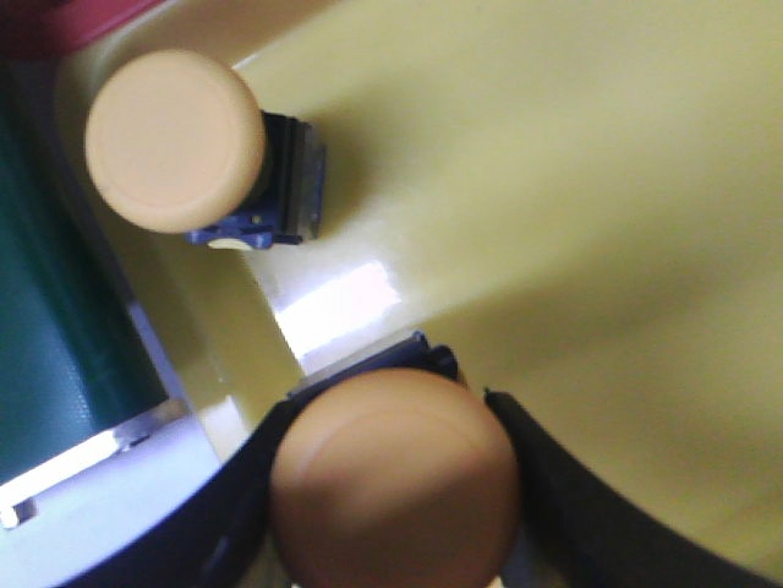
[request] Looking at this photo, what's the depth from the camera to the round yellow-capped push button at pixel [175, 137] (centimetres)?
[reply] ~12.8 cm
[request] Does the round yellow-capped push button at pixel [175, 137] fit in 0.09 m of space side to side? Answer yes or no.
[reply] yes
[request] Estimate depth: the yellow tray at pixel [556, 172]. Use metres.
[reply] ~0.196 m
